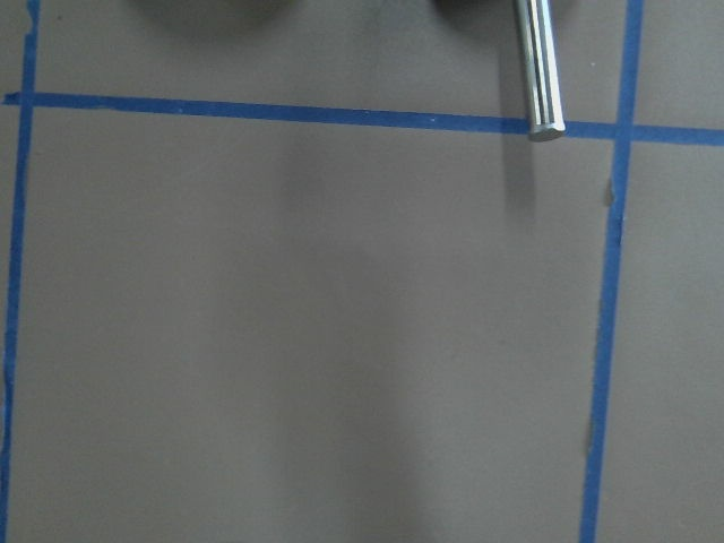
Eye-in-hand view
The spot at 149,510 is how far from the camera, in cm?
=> Approximately 36.5 cm.
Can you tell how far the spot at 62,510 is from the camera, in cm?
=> The depth is 37.2 cm.
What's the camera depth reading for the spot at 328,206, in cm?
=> I'd say 34.8 cm.
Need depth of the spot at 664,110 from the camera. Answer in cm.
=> Roughly 32.5 cm from the viewpoint.
